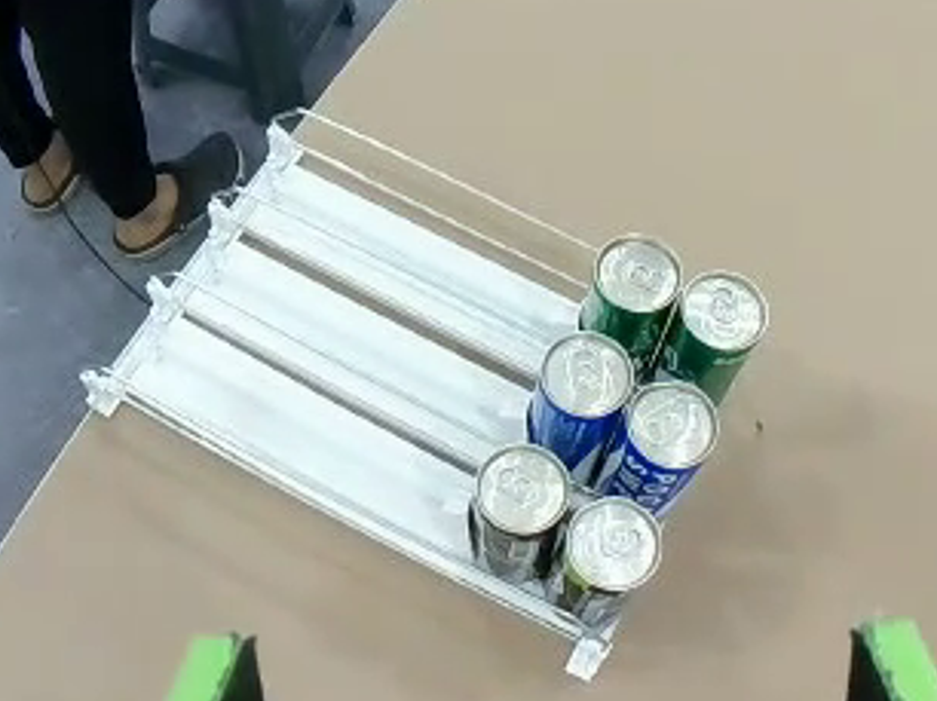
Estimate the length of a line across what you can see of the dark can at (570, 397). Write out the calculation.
True size ≈ 4.7 cm
Edge pixels: (538, 386), (618, 415)
Apparent size = sqrt((618 - 538)^2 + (415 - 386)^2) = 85 px
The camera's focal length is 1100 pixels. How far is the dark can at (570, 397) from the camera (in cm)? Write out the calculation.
Depth = focal length * true size / apparent size = 1100 * 4.7 / 85 = 60.8 cm
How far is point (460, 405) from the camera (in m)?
0.730
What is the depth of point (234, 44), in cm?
195.9
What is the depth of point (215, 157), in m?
1.797
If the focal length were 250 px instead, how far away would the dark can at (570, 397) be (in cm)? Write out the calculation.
Depth = focal length * true size / apparent size = 250 * 4.7 / 85 = 13.8 cm
